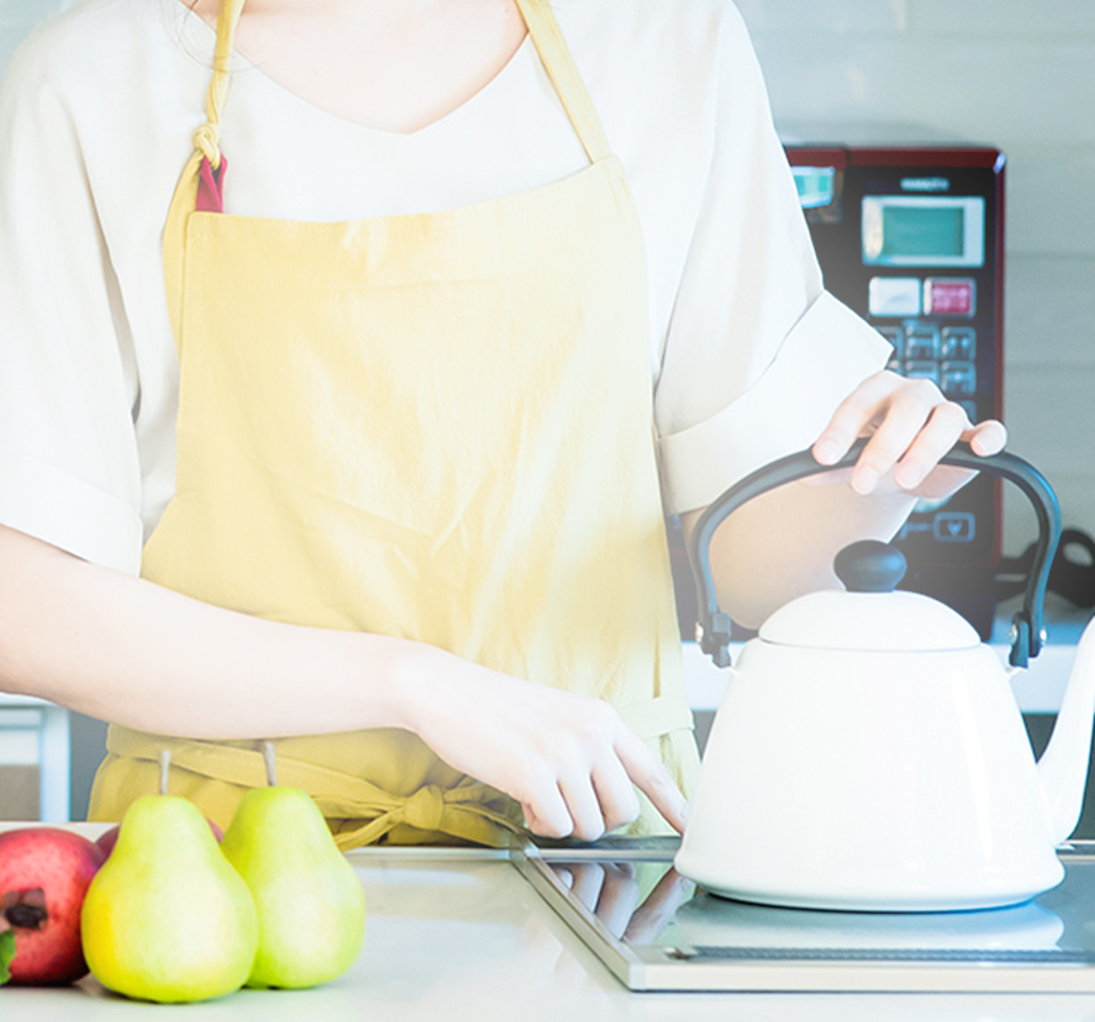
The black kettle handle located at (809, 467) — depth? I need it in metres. 0.980 metres.
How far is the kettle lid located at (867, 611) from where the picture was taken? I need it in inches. 35.5 inches.
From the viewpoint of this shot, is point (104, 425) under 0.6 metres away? No.
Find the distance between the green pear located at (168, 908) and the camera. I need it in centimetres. 79.7 centimetres.
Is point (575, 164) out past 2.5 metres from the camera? No.
